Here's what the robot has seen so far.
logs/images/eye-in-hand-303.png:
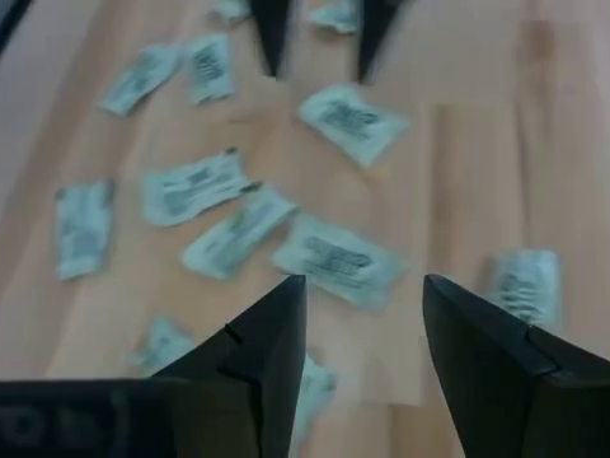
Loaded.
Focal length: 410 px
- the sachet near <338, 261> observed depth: 193 mm
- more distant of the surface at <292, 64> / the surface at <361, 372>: The surface at <292, 64>
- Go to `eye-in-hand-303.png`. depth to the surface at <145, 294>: 214 mm
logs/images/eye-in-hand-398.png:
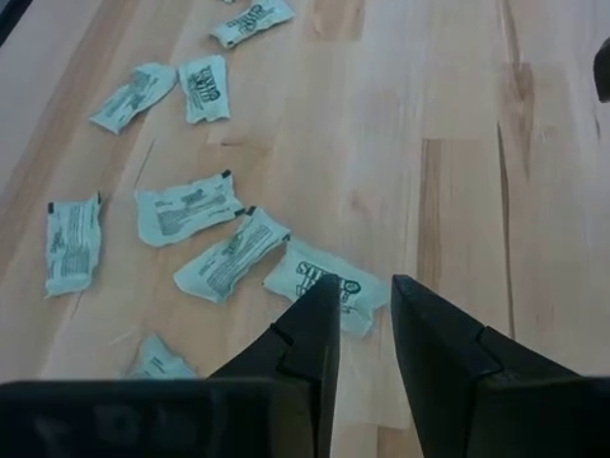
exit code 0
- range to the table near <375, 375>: 185 mm
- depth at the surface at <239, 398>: 35 mm
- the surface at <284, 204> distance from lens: 232 mm
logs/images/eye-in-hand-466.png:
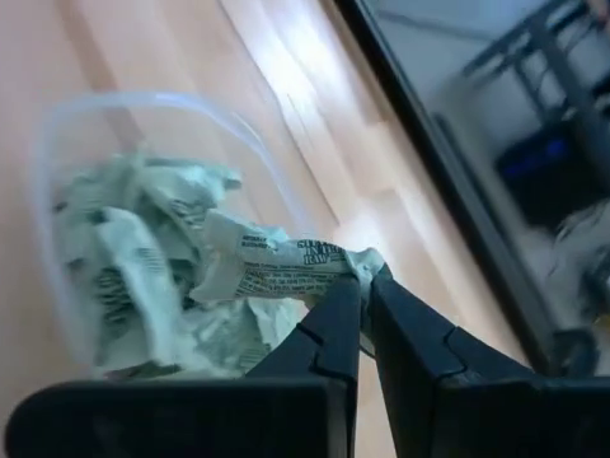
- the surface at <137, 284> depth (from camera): 137 mm
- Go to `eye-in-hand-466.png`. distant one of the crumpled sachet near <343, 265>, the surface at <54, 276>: The surface at <54, 276>
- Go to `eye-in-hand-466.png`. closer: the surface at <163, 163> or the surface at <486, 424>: The surface at <486, 424>
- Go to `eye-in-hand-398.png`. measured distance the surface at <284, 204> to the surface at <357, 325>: 80 mm
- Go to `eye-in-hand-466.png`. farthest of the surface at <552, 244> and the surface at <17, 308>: The surface at <552, 244>
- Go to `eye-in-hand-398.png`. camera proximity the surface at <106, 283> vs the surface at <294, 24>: The surface at <106, 283>
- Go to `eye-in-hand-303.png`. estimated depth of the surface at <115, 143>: 262 mm
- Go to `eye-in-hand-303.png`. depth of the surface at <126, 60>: 293 mm
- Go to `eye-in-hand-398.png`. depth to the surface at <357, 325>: 189 mm
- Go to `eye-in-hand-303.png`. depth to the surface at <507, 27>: 238 mm
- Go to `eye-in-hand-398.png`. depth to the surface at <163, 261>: 226 mm
